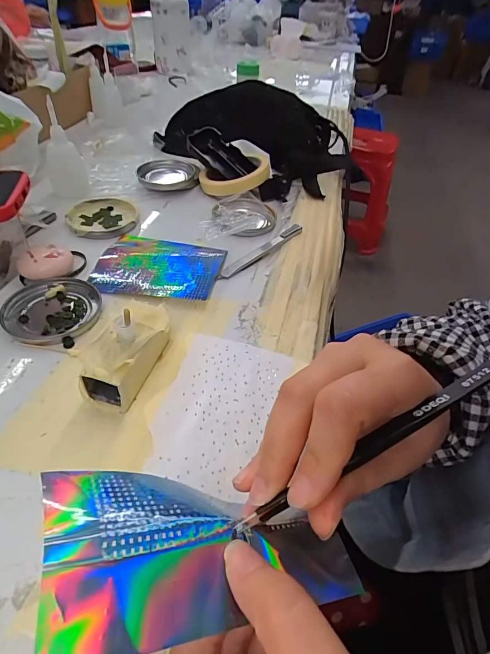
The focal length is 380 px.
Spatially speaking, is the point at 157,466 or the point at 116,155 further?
the point at 116,155

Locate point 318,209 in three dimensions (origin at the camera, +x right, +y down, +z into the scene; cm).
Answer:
(9.6, -15.2, 49.1)

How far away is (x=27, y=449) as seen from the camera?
243mm

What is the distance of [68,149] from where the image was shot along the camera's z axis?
469 millimetres

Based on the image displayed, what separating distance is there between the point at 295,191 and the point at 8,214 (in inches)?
14.46

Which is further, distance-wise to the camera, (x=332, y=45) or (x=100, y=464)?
(x=332, y=45)

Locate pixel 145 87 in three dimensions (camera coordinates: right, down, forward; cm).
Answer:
(-23.5, -56.1, 88.9)

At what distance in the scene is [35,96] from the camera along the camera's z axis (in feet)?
1.913

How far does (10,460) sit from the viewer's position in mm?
237

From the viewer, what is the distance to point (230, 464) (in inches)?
9.62

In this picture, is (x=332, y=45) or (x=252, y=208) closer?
(x=252, y=208)

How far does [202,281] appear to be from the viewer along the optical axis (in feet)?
1.195

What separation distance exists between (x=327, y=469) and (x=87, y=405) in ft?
0.630

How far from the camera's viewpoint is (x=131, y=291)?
358 mm

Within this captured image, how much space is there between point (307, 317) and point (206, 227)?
0.540 feet

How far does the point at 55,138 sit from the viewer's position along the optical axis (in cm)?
45.0

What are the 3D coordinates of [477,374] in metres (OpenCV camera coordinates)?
(0.101, 0.020, 0.164)

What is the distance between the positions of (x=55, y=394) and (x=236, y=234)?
0.849 feet

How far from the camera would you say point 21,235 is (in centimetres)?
38.4

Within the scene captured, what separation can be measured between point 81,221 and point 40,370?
23.1 cm

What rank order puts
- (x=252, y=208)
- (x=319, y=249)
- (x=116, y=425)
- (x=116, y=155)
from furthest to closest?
(x=116, y=155) > (x=252, y=208) > (x=319, y=249) > (x=116, y=425)

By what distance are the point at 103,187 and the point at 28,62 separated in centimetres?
26.1

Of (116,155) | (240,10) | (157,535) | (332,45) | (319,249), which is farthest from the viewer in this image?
(332,45)
